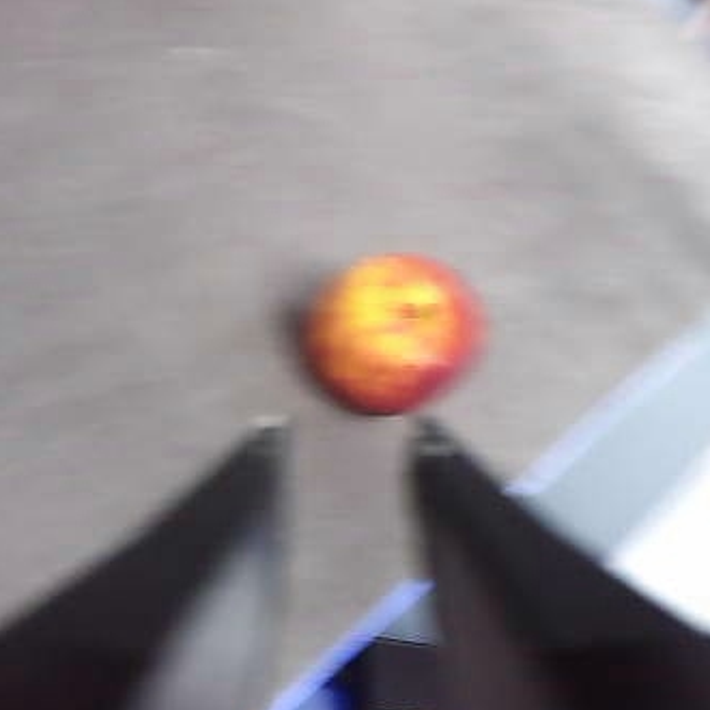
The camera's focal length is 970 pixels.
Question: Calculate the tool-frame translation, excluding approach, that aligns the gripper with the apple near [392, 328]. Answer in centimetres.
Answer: right 1.8 / down 10.4

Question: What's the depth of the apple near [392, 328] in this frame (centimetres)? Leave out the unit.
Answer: 41.5

